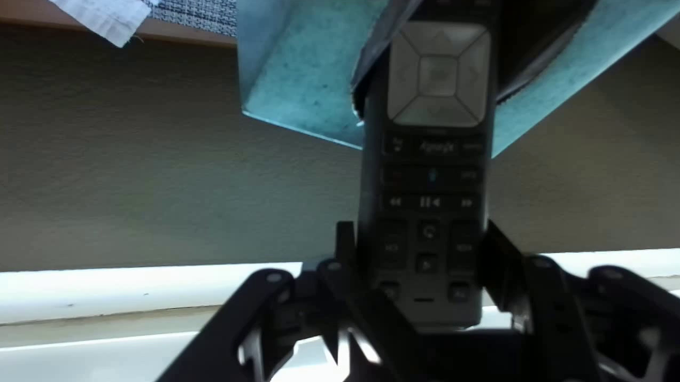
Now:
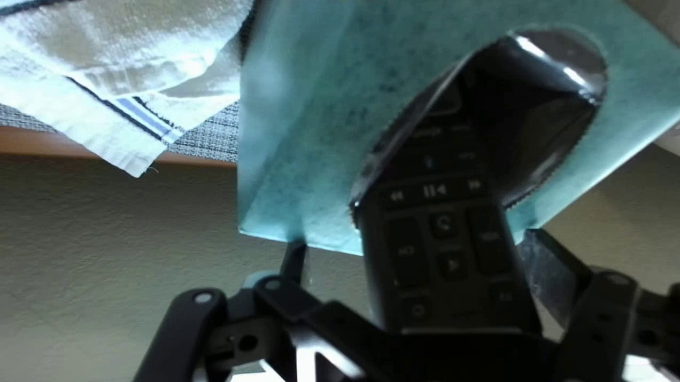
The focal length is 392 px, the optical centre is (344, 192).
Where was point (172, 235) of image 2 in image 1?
[165, 130]
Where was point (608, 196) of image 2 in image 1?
[626, 108]
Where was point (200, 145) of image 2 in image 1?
[188, 11]
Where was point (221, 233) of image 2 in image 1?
[217, 129]
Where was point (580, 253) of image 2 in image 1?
[595, 162]
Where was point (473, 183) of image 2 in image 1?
moved
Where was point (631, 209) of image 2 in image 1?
[650, 121]
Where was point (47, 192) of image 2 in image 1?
[25, 75]
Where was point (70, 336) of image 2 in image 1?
[61, 222]
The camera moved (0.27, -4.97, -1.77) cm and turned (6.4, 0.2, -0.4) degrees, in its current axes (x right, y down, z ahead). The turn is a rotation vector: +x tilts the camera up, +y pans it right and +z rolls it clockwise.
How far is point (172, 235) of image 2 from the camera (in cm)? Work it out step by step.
In image 1: (165, 130)
Lens distortion: small
Corrected for the turn = (165, 130) rotated by (-6.4, -0.2, 0.4) degrees = (166, 173)
Disparity in y = 173 − 235 = -62 px
Pixels from centre = 173 − 192 = -19 px
Depth = (focal length × move down − pixels from centre × move ahead) ÷ disparity = (392 × (-4.97) − (-19) × (-1.77)) ÷ (-62) = (-1948.24 − 33.63) ÷ (-62) = -1981.87 ÷ (-62) = 32.0 cm
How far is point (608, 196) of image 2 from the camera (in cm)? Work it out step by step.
In image 1: (626, 108)
Lens distortion: small
Corrected for the turn = (626, 108) rotated by (-6.4, -0.2, 0.4) degrees = (620, 155)
Disparity in y = 155 − 196 = -41 px
Pixels from centre = 155 − 192 = -37 px
Depth = (focal length × move down − pixels from centre × move ahead) ÷ disparity = (392 × (-4.97) − (-37) × (-1.77)) ÷ (-41) = (-1948.24 − 65.49) ÷ (-41) = -2013.73 ÷ (-41) = 49.1 cm
